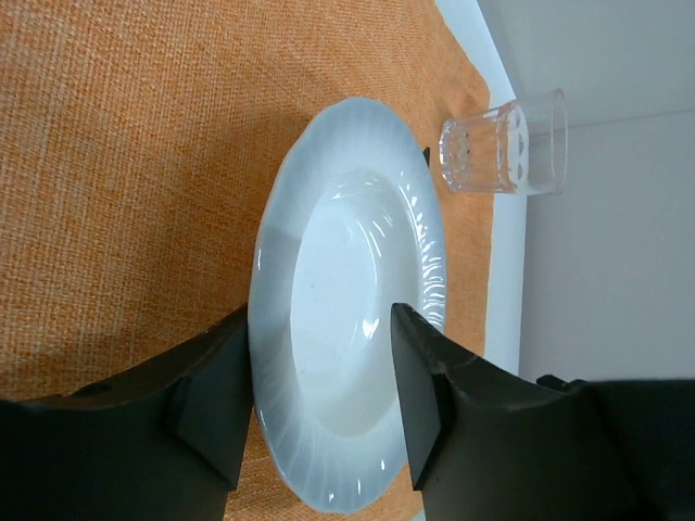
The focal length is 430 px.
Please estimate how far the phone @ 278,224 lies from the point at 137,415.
phone not found

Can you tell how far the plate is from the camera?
approx. 22.3 cm

